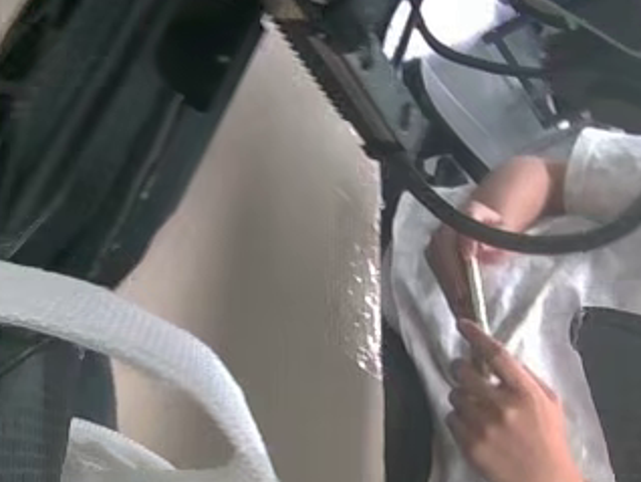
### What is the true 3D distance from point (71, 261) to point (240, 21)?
0.045 metres

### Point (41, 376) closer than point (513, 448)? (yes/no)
yes

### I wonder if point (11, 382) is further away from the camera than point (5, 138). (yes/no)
no

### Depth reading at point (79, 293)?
0.091 metres

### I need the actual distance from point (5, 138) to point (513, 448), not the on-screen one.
0.786 metres

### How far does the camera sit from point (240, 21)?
0.124 metres

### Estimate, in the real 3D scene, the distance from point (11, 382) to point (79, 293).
0.017 metres

